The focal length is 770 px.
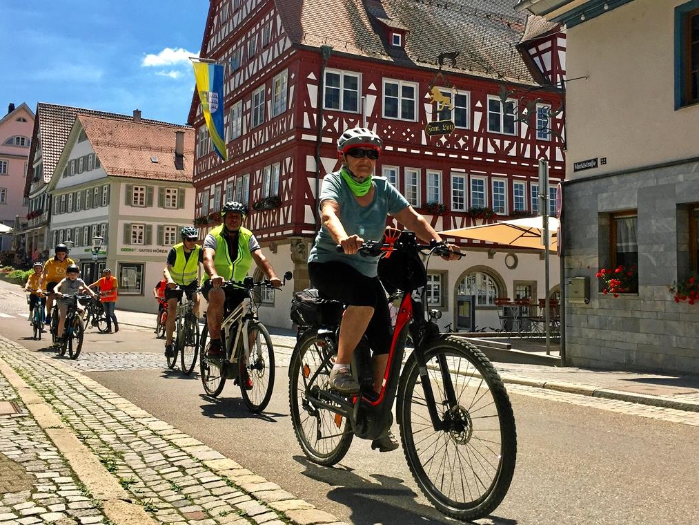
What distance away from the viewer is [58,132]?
6130 centimetres

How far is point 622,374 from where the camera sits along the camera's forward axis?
11.7 metres

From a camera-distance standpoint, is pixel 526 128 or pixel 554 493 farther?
pixel 526 128

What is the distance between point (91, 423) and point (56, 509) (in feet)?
8.06

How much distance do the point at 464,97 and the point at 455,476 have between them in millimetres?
27049

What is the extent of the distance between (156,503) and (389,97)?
2529 centimetres

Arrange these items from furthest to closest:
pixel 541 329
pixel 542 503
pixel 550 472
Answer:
1. pixel 541 329
2. pixel 550 472
3. pixel 542 503

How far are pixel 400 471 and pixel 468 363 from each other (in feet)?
4.82

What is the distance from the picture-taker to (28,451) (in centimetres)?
489

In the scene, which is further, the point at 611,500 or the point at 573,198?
the point at 573,198

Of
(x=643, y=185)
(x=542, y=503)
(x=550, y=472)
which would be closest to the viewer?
(x=542, y=503)

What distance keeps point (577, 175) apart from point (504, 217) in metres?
16.3

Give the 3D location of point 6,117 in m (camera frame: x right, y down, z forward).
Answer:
(-34.79, -14.66, 78.08)

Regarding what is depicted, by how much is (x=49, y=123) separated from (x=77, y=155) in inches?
361

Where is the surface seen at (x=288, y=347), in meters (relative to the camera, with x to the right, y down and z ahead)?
(-1.33, 1.85, 16.77)

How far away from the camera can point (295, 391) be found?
5.15 meters

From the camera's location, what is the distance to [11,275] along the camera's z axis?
50.7 meters

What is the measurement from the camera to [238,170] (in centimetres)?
3148

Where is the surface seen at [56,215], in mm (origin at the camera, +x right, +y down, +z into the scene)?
(-21755, -3506, 57129)

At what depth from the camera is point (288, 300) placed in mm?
27998

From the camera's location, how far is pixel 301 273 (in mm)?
26502

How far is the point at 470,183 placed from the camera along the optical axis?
2927 centimetres
